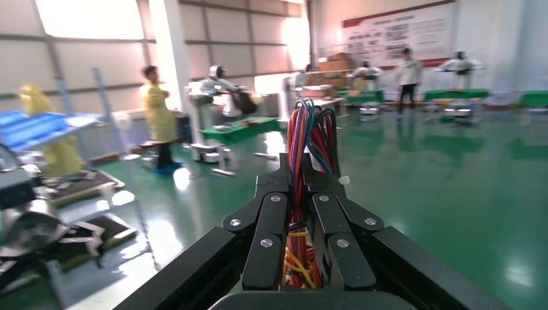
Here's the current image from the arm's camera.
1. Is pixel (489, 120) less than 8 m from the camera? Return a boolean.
True
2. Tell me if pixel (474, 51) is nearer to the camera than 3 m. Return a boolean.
False
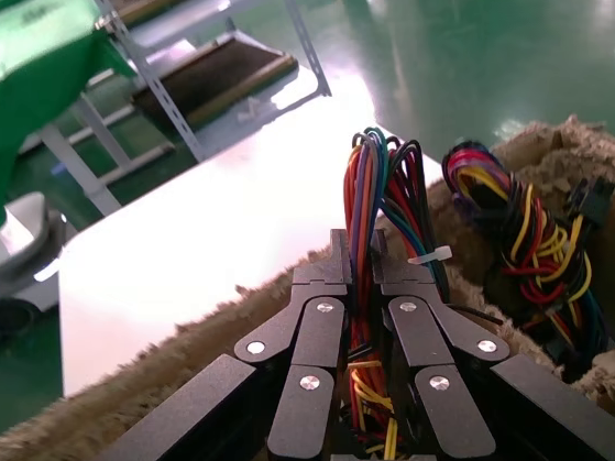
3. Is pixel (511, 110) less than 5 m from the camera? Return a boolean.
True
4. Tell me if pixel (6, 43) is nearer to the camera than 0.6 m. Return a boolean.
False
